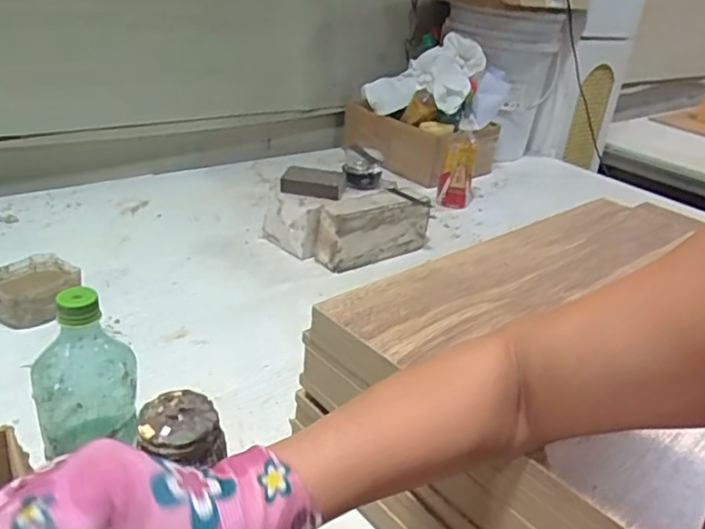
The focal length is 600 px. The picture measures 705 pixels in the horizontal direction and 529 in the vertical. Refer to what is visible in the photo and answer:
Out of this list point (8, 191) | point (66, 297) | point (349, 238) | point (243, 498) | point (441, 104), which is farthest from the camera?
point (441, 104)

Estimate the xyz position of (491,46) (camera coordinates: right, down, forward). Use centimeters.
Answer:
(32.7, -51.1, 141.0)

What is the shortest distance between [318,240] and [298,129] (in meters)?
0.640

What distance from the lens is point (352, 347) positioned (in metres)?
0.503

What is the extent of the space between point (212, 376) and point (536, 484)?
1.369ft

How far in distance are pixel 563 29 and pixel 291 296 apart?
3.619 feet

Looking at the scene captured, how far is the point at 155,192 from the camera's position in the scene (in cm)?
117.5

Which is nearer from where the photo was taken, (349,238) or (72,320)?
(72,320)

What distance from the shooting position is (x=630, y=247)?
0.737 meters

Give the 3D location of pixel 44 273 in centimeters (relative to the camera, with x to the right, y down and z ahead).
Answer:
(-40.5, 1.1, 79.1)

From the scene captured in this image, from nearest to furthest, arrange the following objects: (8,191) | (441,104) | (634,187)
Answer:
(8,191)
(441,104)
(634,187)

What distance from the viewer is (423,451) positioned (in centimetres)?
33.6

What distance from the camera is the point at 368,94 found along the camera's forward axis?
1.399 metres

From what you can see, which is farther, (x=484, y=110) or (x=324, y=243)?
(x=484, y=110)

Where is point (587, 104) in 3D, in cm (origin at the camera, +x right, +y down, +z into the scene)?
(67.4, -46.0, 172.4)

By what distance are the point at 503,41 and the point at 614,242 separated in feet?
2.766

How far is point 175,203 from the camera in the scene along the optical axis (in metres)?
1.141

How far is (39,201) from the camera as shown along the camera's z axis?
3.556ft

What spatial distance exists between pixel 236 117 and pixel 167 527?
1.243m

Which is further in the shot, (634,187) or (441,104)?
(634,187)

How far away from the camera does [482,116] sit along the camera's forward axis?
1.382m

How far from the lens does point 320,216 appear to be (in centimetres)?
97.6

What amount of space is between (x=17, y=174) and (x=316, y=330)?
0.866 m
